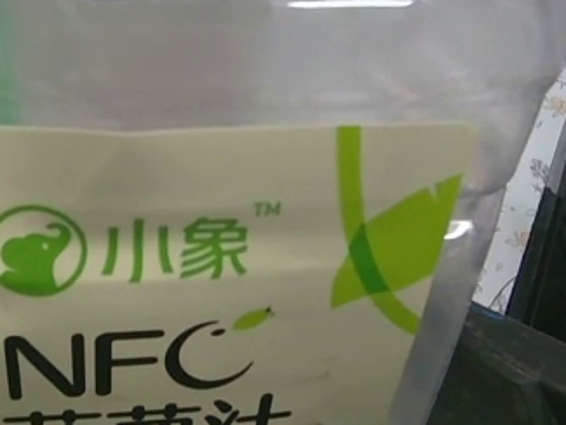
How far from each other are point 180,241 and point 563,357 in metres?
0.056

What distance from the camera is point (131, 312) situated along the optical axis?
0.064 metres

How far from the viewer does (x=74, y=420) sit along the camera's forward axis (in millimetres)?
69

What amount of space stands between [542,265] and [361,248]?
444 millimetres

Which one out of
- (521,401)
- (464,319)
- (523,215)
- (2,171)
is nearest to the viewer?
(2,171)

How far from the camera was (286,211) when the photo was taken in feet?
0.212

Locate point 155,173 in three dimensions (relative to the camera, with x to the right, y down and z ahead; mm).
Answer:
(-11, -3, 60)

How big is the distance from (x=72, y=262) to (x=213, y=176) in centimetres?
1.5

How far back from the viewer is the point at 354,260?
70 millimetres

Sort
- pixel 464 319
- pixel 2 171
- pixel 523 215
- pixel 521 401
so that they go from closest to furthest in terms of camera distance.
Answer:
pixel 2 171 < pixel 521 401 < pixel 464 319 < pixel 523 215

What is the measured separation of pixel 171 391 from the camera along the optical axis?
70 mm

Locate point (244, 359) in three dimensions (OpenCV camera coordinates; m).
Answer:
(-0.004, 0.015, 0.071)

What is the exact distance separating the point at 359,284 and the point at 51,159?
0.033m

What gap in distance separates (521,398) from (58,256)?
0.180 ft

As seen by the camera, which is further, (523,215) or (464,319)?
(523,215)

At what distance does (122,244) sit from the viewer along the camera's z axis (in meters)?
0.061

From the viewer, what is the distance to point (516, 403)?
85 mm

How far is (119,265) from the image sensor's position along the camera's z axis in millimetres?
62

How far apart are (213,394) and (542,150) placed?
0.510 meters

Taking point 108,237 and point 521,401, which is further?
point 521,401

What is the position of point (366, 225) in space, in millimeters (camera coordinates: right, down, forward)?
(8, 1, 68)

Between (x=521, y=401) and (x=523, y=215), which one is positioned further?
(x=523, y=215)

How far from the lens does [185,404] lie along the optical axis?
2.81 inches
